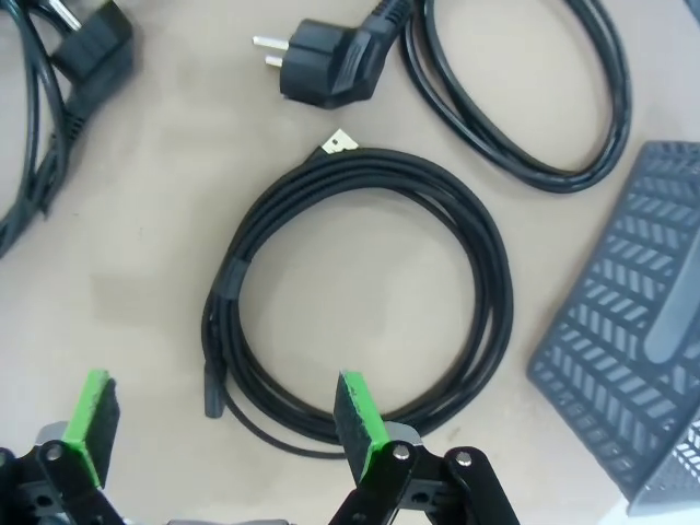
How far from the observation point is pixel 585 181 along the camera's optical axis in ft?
0.640

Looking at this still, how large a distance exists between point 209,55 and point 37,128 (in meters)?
0.092

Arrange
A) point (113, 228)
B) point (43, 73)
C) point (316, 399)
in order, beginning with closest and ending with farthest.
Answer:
1. point (43, 73)
2. point (113, 228)
3. point (316, 399)

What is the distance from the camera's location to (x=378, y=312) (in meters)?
0.205

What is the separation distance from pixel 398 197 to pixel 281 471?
183 mm

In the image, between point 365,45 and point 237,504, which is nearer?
point 365,45

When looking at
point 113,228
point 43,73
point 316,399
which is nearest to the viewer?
point 43,73

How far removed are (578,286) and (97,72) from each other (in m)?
0.287

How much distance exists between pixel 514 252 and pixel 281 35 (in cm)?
16.5

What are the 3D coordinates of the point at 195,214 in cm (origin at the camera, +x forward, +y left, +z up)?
(17.6, 7.3, 2.6)

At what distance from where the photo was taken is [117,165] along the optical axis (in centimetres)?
16.2

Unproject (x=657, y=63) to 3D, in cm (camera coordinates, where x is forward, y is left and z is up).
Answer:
(18.8, -21.5, 14.4)

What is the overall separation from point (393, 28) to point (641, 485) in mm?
232

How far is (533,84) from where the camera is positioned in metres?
0.181

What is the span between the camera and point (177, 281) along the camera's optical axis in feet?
0.602

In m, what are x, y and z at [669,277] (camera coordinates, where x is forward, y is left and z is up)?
(0.165, -0.173, -0.004)

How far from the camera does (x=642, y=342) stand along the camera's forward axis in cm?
16.9

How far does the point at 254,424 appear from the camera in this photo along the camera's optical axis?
214 millimetres

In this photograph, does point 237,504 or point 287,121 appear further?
point 237,504

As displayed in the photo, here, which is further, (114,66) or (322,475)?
(322,475)

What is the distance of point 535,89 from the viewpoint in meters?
0.182

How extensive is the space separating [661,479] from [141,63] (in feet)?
1.025

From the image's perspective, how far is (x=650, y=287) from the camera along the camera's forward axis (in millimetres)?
176
